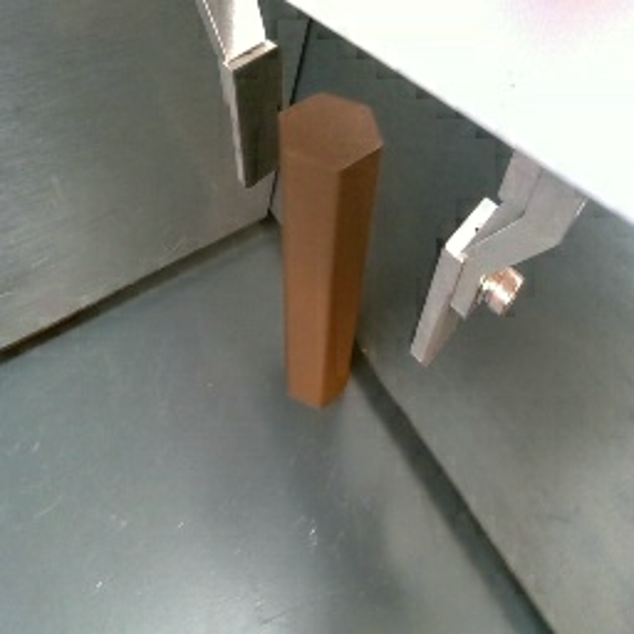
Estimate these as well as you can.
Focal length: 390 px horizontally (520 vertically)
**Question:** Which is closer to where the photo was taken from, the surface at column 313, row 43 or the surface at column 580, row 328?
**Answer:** The surface at column 580, row 328

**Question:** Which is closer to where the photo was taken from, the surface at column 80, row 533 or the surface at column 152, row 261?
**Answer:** The surface at column 80, row 533

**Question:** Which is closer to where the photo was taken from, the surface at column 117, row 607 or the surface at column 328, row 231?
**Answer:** The surface at column 328, row 231

